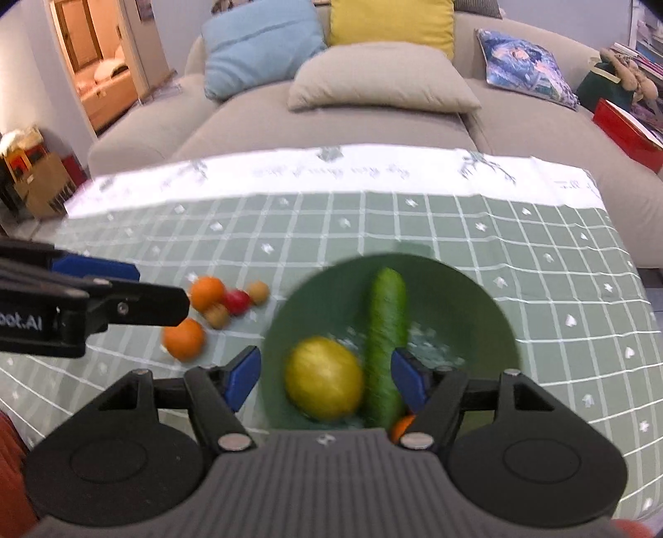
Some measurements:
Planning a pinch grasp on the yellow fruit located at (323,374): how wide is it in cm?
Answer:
6.6 cm, roughly.
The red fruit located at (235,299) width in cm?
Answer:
Something like 3.0 cm.
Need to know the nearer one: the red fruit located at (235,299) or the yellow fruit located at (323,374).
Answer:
The closer one is the yellow fruit.
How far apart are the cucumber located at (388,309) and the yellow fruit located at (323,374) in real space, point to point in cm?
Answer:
Straight line: 7.6 cm.
